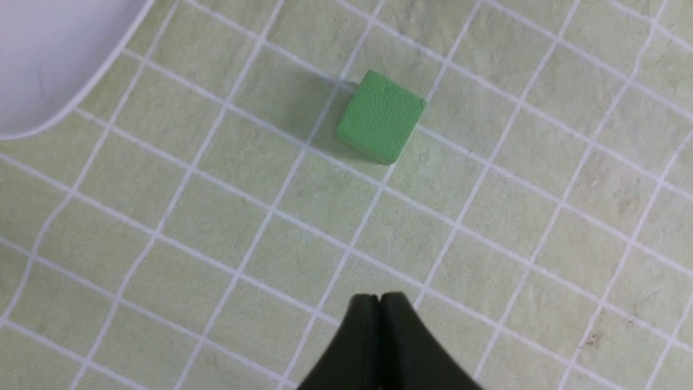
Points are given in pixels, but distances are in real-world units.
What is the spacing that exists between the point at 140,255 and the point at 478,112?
8.08 inches

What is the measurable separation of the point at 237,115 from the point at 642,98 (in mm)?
236

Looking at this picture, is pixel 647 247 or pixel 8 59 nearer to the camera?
pixel 8 59

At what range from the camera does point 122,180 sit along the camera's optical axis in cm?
26.9

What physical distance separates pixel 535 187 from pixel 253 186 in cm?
16.2

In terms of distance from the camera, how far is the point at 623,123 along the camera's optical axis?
29.0cm

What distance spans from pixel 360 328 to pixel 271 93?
0.206 meters

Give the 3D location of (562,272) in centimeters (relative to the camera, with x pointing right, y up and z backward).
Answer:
(12.0, -4.0, -28.6)

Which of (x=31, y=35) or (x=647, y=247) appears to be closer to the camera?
(x=31, y=35)

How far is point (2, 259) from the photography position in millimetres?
263

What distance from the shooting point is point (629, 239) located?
29.0cm

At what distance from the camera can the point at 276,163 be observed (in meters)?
0.275

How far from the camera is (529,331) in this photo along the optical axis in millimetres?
284

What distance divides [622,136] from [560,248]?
0.075 metres

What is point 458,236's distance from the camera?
0.926ft

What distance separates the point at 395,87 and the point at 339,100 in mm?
45

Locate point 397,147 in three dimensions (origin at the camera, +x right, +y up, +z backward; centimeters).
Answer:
(2.1, 2.8, -24.5)

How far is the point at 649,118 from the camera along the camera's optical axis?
0.291 metres

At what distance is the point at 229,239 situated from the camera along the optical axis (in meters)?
0.272

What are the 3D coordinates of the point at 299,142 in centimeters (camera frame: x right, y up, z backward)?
(-3.2, 3.5, -27.7)
